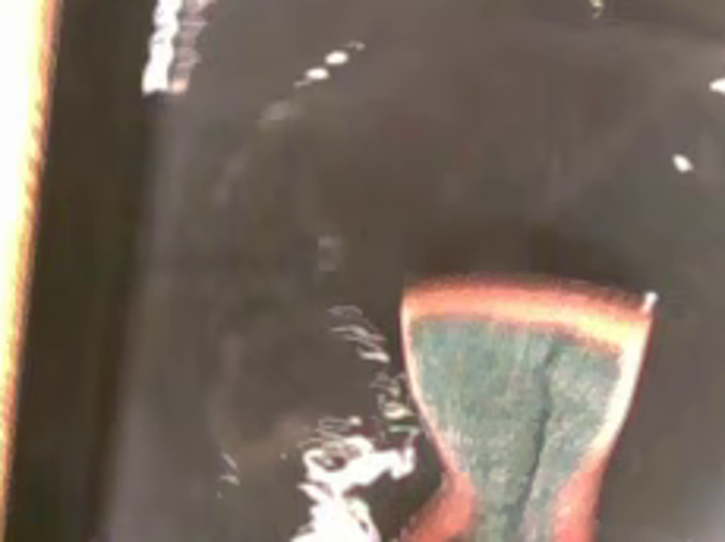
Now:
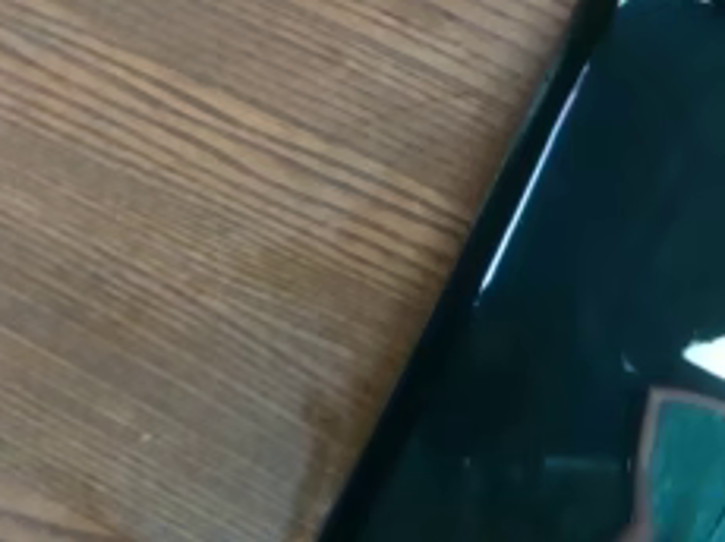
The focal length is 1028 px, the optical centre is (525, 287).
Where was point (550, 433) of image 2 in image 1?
[301, 381]
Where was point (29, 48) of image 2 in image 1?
out of view
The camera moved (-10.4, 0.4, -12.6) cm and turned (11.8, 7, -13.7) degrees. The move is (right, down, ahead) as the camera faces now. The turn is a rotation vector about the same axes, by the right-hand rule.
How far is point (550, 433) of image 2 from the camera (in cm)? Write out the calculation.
In image 1: (301, 381)
Lens distortion: small
With the camera's turn undone = (301, 381) rotated by (-11.8, -7, 13.7) degrees = (111, 531)
Disparity in x = 111 - 550 = -439 px
Pixels from centre = 111 - 525 = -414 px
Depth = (focal length * move right - pixels from centre * move ahead) / disparity = (1028 * (-10.4) - (-414) * (-12.6)) / (-439) = (-10691.2 - 5216.4) / (-439) = -15907.6 / (-439) = 36.2 cm
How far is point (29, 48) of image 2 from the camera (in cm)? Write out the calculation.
In image 1: out of view, so can't triangulate
Depth by eye ≈ 37.4 cm
